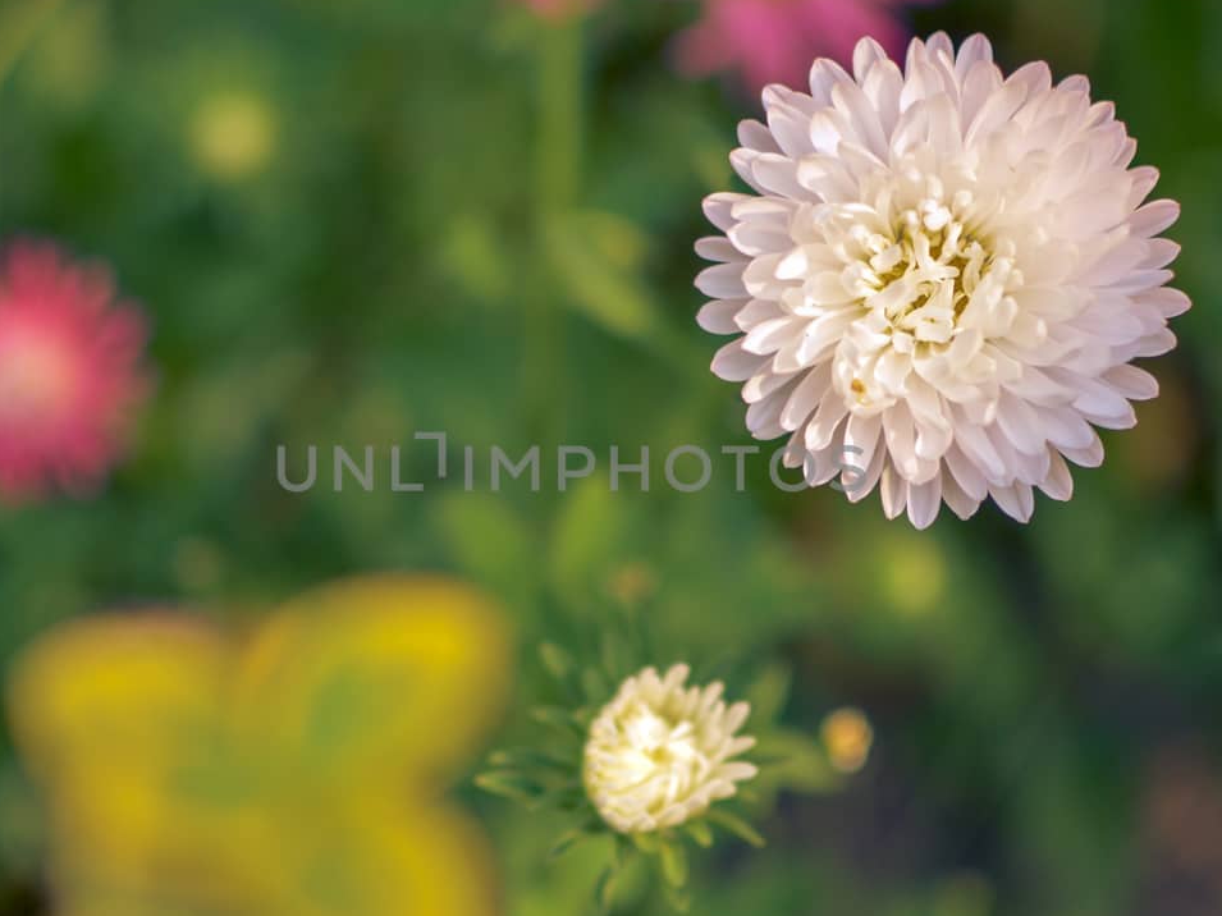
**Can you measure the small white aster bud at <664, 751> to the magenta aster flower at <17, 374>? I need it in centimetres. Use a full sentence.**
The small white aster bud at <664, 751> and the magenta aster flower at <17, 374> are 20.0 cm apart.

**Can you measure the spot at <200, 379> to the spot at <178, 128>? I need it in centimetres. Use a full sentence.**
The spot at <200, 379> and the spot at <178, 128> are 6.3 cm apart.

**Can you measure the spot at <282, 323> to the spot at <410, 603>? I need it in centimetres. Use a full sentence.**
The spot at <282, 323> and the spot at <410, 603> are 7.2 cm apart.

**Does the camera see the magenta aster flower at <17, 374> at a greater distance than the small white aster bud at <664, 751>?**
yes

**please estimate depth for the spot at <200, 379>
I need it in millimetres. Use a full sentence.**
In this image, the depth of the spot at <200, 379> is roughly 471 mm.

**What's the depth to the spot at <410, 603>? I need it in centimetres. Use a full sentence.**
The estimated depth of the spot at <410, 603> from the camera is 44.0 cm.

